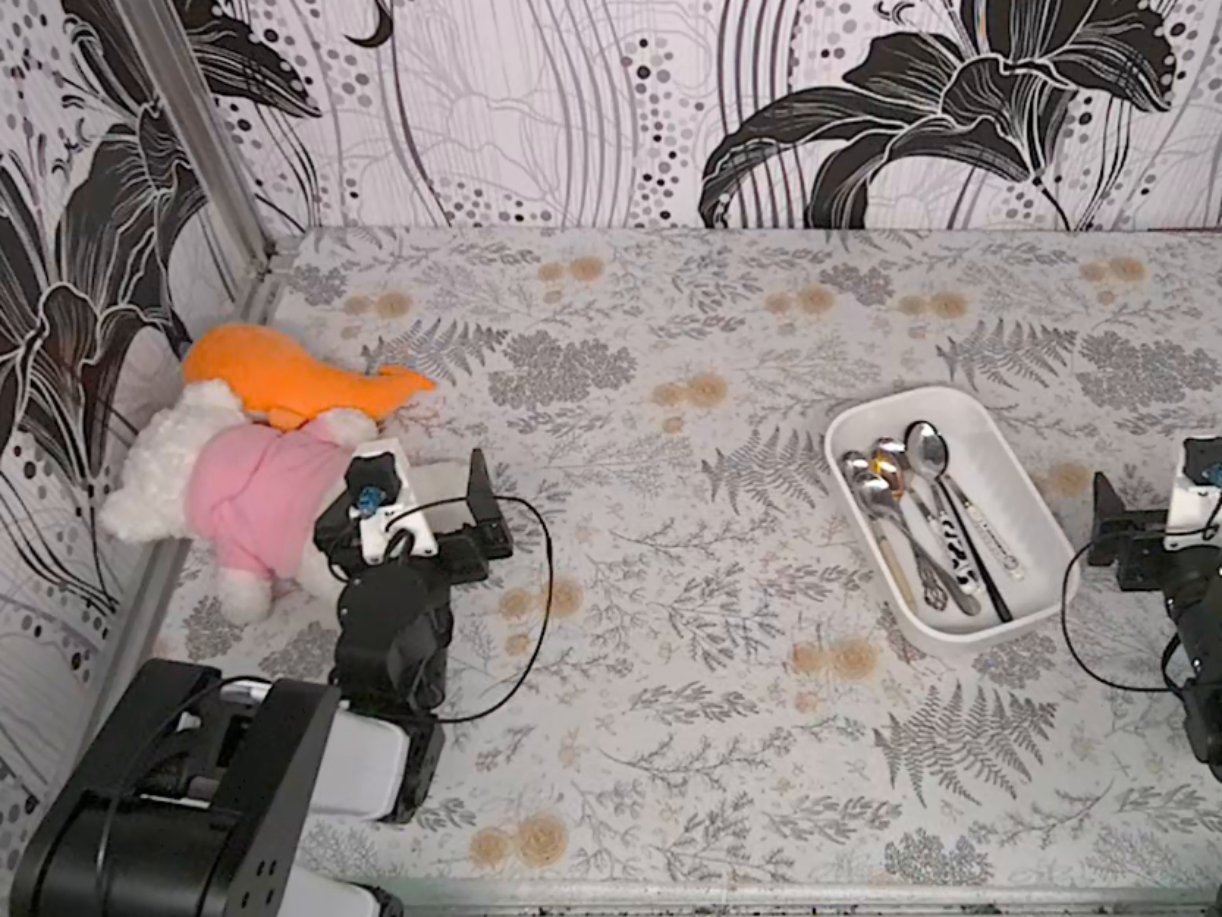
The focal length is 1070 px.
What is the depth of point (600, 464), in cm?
105.2
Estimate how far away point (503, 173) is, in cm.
120.4
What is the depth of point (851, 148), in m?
1.194
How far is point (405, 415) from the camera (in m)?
1.088
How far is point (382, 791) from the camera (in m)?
0.659
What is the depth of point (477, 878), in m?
0.813
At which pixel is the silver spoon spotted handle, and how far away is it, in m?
(954, 550), 0.958 m
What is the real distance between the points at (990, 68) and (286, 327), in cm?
80.9
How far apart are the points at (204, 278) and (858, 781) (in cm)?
85.8
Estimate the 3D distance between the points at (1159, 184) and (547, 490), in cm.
76.7
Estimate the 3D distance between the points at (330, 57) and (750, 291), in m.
0.499
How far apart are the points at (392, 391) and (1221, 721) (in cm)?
78.8
